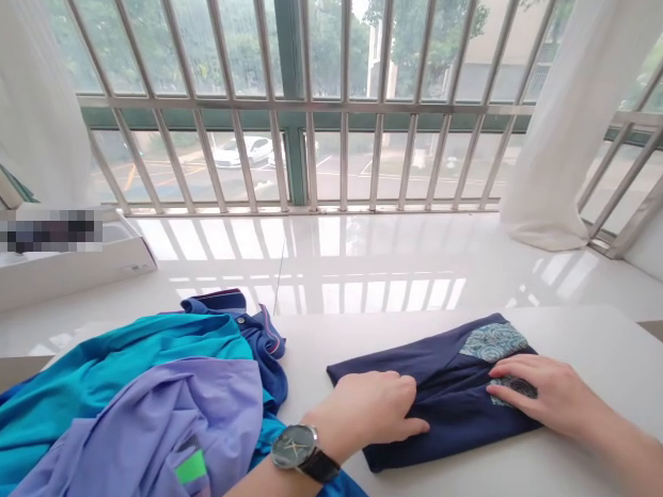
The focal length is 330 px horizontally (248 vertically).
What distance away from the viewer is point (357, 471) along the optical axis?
0.320 metres

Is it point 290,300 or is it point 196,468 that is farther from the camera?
point 290,300

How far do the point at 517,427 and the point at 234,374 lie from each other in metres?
0.332

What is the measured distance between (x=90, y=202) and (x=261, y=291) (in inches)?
28.98

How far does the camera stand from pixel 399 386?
0.326 m

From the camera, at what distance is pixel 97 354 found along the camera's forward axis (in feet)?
1.319

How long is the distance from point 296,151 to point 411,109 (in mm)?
379

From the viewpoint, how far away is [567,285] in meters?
1.055

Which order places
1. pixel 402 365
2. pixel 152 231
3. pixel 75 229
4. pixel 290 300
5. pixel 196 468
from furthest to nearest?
pixel 290 300, pixel 152 231, pixel 75 229, pixel 402 365, pixel 196 468

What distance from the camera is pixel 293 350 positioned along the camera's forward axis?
6.383 ft

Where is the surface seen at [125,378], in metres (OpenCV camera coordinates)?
(-0.212, 0.178, 0.350)

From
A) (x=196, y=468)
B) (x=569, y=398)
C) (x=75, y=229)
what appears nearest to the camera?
(x=196, y=468)

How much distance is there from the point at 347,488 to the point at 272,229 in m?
1.029

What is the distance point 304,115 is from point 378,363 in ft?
2.946

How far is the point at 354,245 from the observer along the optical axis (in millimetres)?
1292

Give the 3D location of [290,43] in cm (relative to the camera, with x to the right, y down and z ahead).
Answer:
(-9.7, -66.8, 86.6)

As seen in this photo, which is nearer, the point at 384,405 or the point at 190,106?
the point at 384,405

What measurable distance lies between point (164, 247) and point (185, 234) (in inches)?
5.24

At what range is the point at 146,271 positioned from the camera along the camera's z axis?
0.837 metres

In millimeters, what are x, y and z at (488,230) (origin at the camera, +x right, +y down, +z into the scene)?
(584, -87, 1186)

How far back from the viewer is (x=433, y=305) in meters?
1.557

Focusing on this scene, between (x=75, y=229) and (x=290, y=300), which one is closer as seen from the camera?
(x=75, y=229)

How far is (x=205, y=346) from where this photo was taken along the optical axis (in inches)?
15.79
